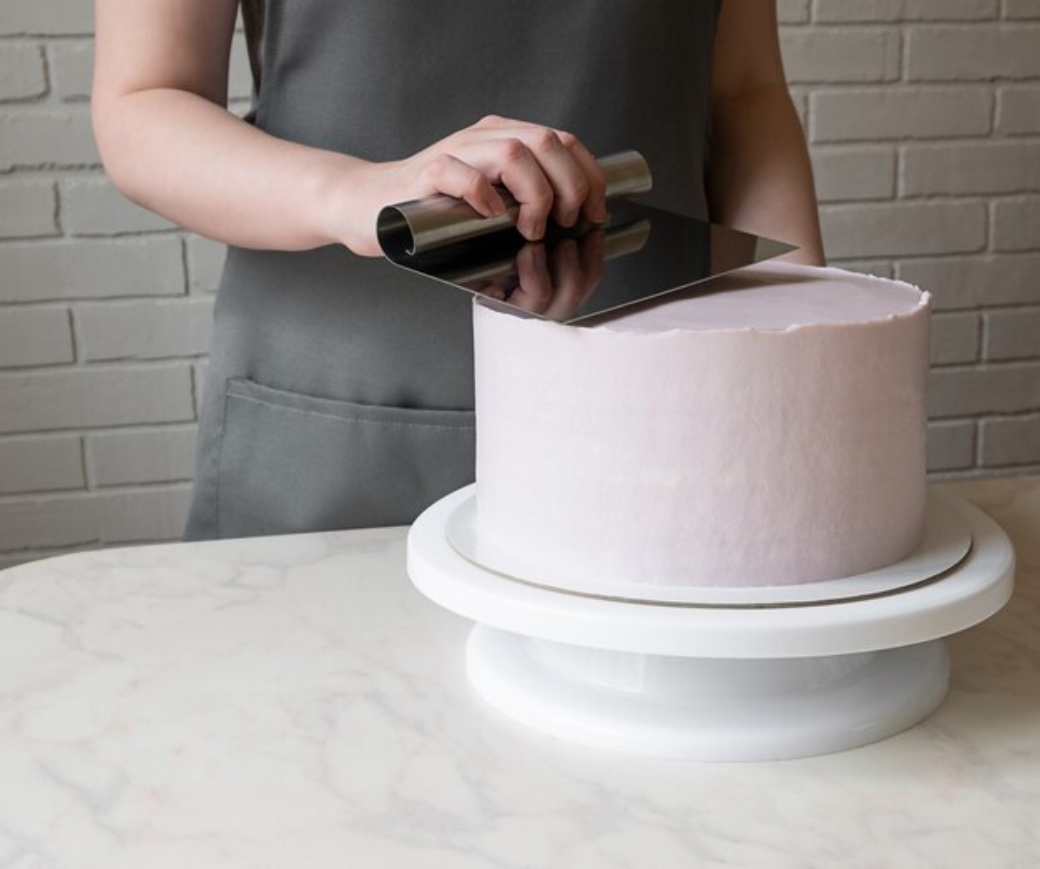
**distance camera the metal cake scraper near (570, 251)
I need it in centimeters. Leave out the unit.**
100.4

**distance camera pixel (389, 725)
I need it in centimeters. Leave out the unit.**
94.6

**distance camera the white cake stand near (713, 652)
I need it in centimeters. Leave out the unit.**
87.5

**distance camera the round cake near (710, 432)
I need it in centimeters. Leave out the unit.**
90.3

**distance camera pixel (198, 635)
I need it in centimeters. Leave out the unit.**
104.3

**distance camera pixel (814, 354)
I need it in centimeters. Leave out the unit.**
90.0

